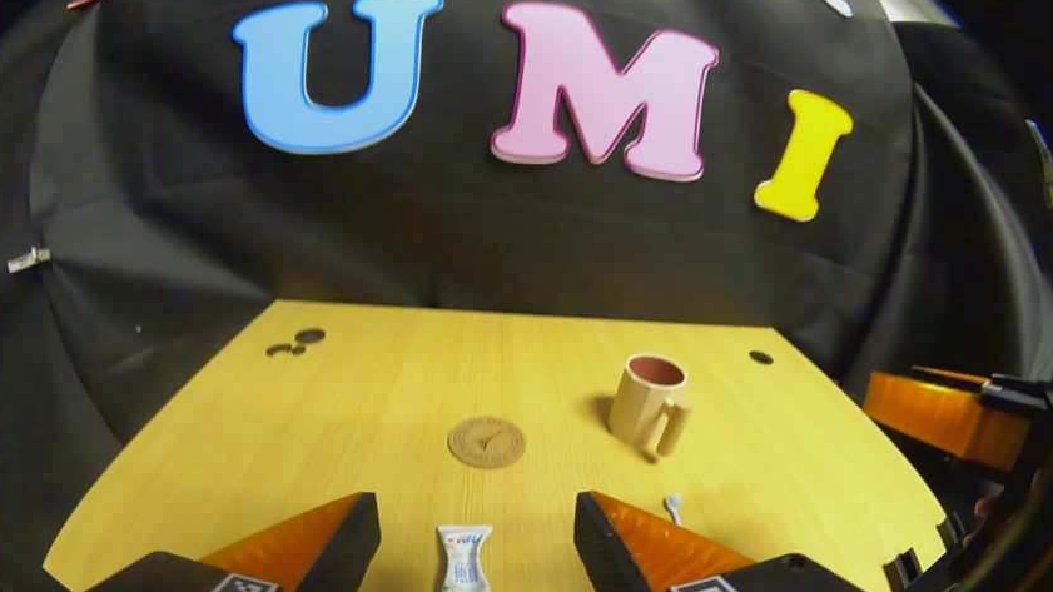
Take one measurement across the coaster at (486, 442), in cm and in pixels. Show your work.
Physical size ≈ 9.1 cm
Opposite edges: (446, 442), (525, 442)
Apparent size = 525 - 446 = 79 px
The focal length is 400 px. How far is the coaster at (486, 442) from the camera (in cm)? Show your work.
Distance = focal length × physical size / apparent size = 400 × 9.1 / 79 = 46.1 cm
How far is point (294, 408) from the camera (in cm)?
46.3
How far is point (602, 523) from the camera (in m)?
0.118
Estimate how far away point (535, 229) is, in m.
0.640
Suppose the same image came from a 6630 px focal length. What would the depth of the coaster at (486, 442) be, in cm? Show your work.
Distance = focal length × physical size / apparent size = 6630 × 9.1 / 79 = 763.7 cm
